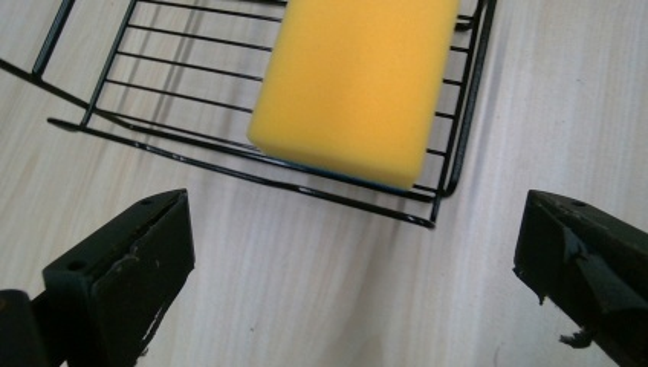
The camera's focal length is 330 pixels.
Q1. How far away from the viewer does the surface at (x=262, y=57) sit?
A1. 21.8 cm.

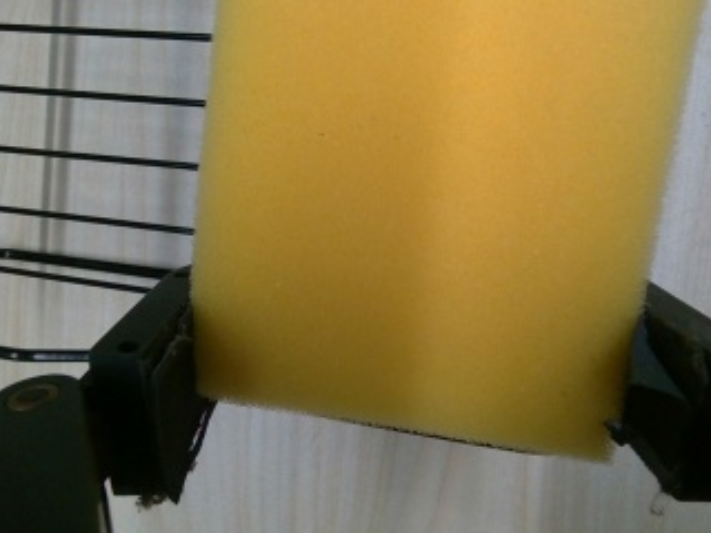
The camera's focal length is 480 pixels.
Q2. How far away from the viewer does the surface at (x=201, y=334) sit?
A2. 7.8 cm.

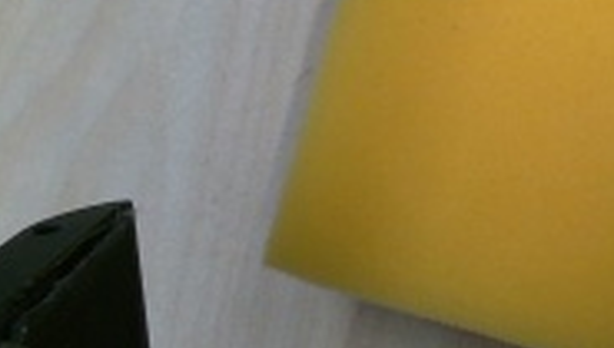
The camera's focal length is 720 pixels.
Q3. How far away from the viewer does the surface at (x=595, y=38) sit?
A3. 10.0 cm.

